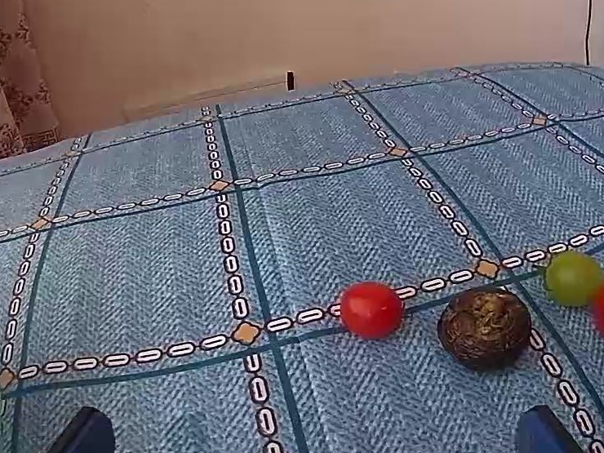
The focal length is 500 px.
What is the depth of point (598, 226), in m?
0.262
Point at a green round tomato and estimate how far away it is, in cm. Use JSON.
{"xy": [576, 277], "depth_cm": 21.6}
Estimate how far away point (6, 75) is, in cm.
90.2
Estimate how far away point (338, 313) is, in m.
0.240
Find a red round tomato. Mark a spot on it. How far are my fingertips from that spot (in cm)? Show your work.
Where the fingertips would meet: pixel (309, 403), depth ≈ 13.1 cm
Red round tomato: pixel (367, 306), depth ≈ 21.9 cm
Forward = object depth - fingertip depth = 21.9 - 13.1 = 8.8 cm
Right of the fingertips ≈ 2.5 cm
Down from the fingertips ≈ -2.0 cm
Distance = √(forward² + right² + down²) = √(8.8² + 2.5² + (-2.0)²) = 9.4 cm
